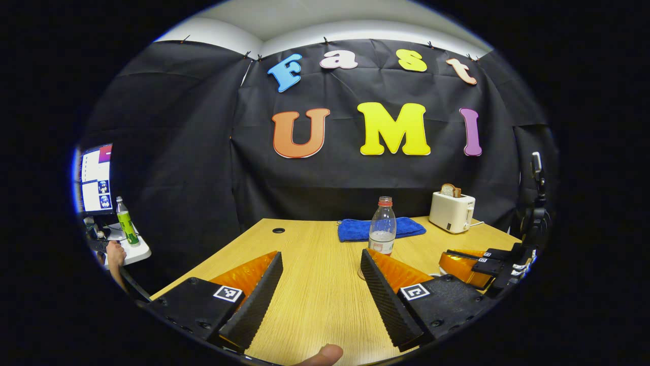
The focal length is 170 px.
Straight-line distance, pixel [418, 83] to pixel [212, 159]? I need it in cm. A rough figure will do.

About 113 cm.

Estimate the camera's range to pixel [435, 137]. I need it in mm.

About 589 mm.

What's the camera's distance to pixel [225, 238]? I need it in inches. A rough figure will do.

About 26 in.

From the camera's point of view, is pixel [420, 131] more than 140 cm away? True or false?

False.

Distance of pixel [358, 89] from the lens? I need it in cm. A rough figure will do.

About 64 cm.

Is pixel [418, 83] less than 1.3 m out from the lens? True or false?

True.

